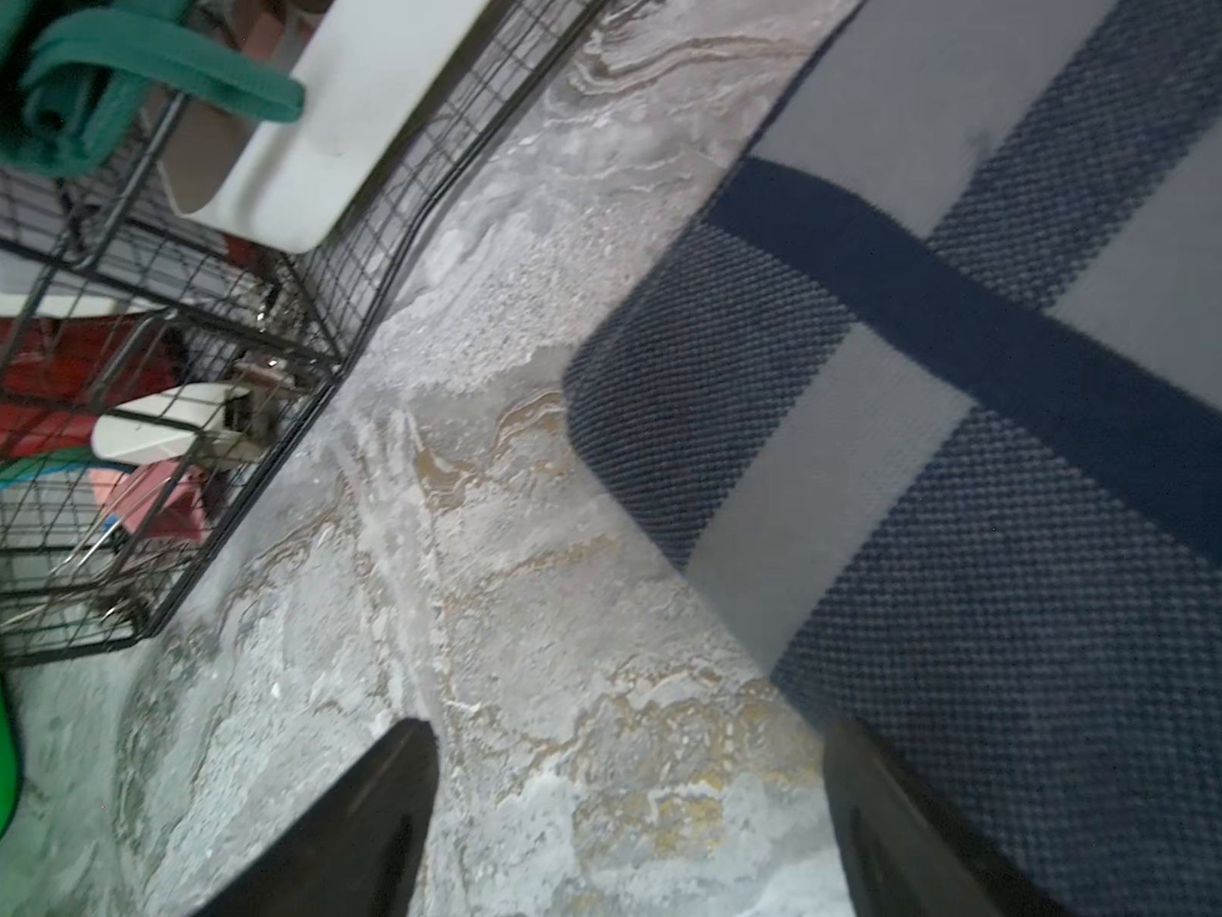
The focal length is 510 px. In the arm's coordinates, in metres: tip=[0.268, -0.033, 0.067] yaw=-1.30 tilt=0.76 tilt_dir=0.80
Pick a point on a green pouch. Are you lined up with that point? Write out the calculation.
Green pouch: pixel (55, 68)
Where the gripper would land, going straight down: (730, 676)
Gap right in the picture ≈ -0.138 m
Gap up in the picture ≈ 0.143 m
Picture right, in the arm's axes = (cos(yaw), sin(yaw)) = (cos(-1.30), sin(-1.30)) = (0.267, -0.964)
Picture up, in the arm's axes = (-sin(yaw), cos(yaw)) = (0.964, 0.267)
Move = gap right * picture right + gap up * picture up = -0.138 * (0.267, -0.964) + 0.143 * (0.964, 0.267) = (0.101, 0.171) m
Target = tip + move = (0.268, -0.033) + (0.101, 0.171) = (0.369, 0.138) m
Distance to move = sqrt(0.101^2 + 0.171^2) = 0.199 m
Lined up (within 0.02 m)? 0.199 >= 0.02, so no
